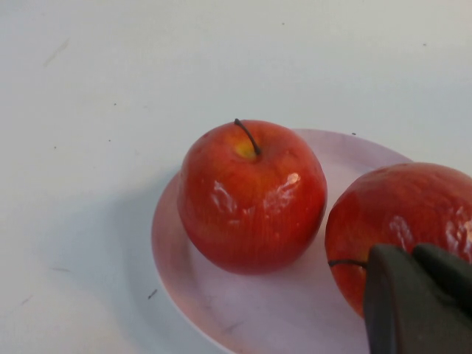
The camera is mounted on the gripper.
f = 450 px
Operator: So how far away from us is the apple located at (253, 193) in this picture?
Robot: I'd estimate 20.6 centimetres.
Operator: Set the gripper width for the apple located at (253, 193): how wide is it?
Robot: About 7.6 centimetres across.
